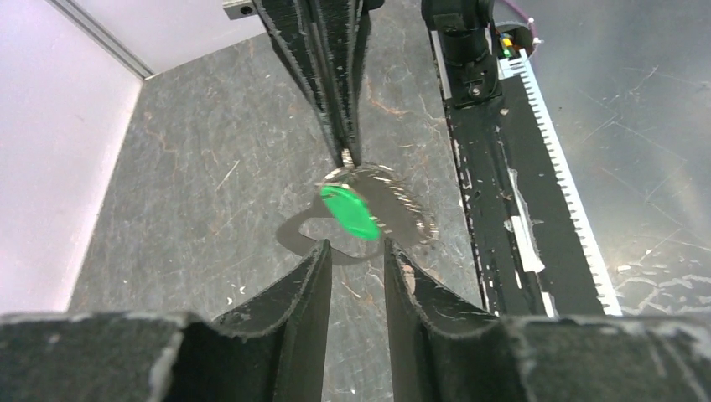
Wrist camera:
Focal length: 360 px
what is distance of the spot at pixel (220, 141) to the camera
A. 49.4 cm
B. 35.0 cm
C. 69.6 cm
C.
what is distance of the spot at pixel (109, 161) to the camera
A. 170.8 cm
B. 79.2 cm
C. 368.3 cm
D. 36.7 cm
B.
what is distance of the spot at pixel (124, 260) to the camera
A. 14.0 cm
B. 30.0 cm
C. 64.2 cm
C.
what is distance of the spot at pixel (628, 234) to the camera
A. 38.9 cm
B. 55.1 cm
A.
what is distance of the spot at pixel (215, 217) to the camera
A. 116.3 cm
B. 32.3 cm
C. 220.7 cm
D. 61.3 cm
D.
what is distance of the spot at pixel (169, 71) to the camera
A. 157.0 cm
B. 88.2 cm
B.
